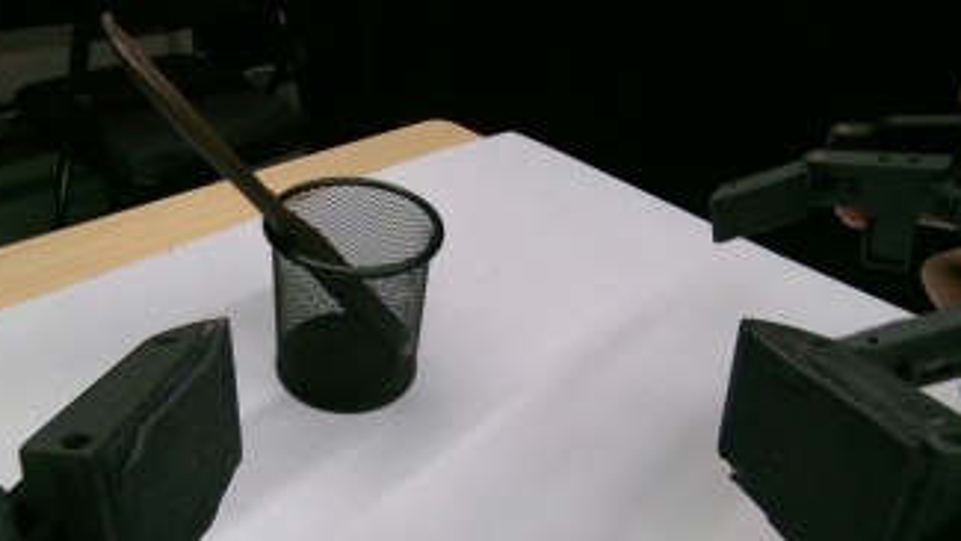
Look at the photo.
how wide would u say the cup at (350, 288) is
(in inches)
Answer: 2.9
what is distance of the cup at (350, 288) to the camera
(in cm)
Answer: 30.1
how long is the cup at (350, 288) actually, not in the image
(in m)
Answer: 0.129
